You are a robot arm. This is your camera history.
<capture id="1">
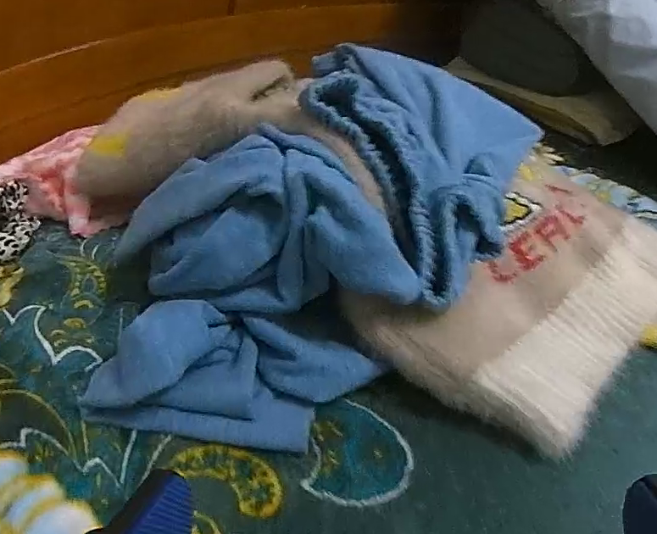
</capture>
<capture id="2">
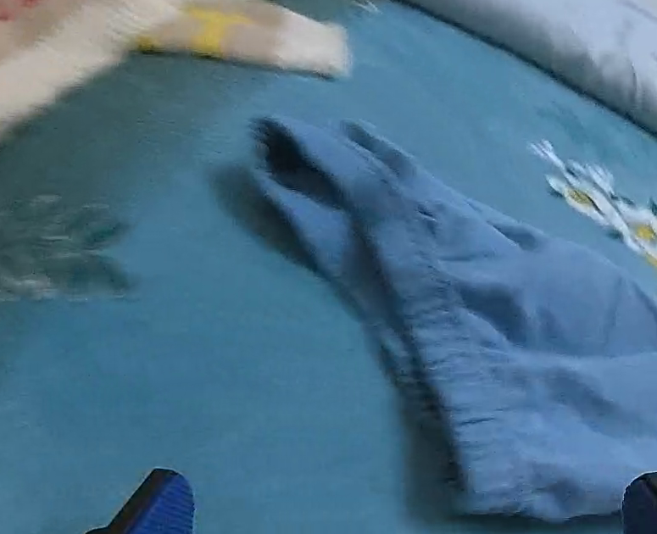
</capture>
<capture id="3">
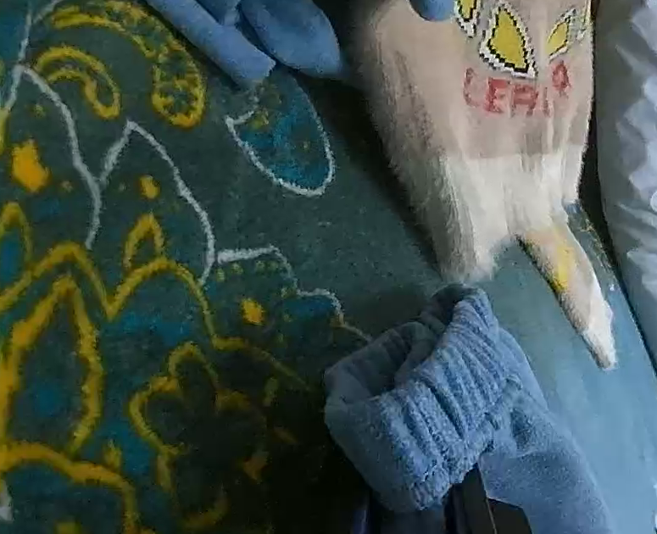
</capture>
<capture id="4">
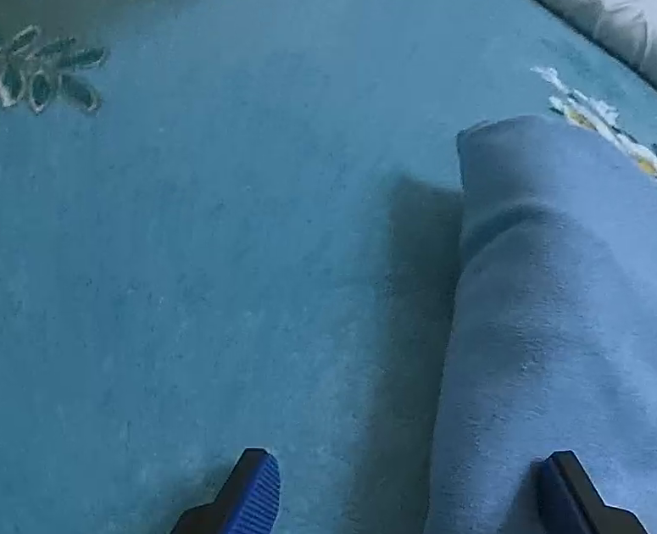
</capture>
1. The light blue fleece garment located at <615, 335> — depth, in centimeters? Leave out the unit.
12.8
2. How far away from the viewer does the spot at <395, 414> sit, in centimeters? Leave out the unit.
14.8
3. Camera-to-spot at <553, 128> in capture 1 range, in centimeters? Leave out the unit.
57.8
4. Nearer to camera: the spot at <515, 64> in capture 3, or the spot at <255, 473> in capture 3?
spot at <255, 473> in capture 3
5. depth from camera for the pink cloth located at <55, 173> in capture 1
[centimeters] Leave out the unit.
35.2
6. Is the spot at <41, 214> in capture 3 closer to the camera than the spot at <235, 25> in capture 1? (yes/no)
yes
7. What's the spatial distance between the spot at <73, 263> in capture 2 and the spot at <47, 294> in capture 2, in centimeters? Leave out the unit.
1.9
